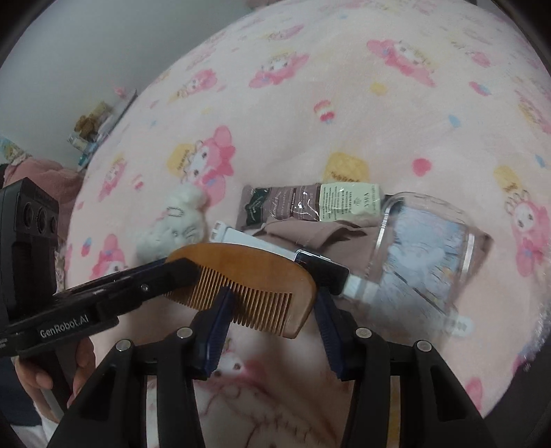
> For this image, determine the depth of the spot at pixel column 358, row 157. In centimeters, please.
15.2 cm.
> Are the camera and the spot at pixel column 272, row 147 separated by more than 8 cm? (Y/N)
Y.
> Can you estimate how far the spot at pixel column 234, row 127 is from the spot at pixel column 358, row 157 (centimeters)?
12.2 cm.
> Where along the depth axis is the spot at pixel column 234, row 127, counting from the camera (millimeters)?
197 mm.
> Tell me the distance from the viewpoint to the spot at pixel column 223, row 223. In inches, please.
6.6 in.
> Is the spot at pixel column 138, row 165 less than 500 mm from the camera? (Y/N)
Y.
